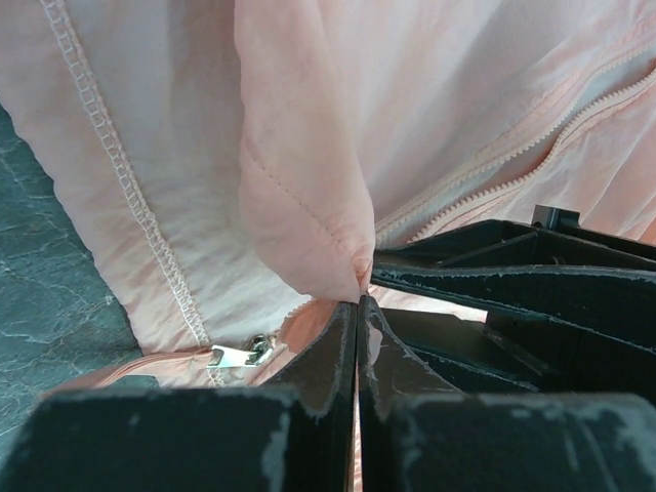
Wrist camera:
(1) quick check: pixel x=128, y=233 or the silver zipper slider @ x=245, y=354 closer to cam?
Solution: Should be pixel x=128, y=233.
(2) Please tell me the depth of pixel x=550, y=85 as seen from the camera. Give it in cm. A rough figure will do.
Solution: That's 21 centimetres.
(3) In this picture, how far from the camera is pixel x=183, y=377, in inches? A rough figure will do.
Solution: 7 inches from the camera.
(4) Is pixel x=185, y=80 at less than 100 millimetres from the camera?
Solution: no
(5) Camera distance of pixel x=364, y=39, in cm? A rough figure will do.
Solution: Its depth is about 14 centimetres.
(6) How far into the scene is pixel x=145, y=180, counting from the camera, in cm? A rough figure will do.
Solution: Somewhere near 14 centimetres.
